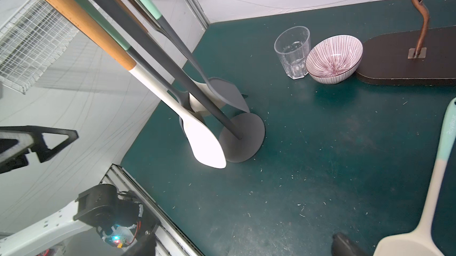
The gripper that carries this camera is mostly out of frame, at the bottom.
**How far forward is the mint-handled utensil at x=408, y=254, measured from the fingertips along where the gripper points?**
3.5 in

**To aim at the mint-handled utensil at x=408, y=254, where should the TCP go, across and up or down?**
8.5 in to the right, 5.5 in down

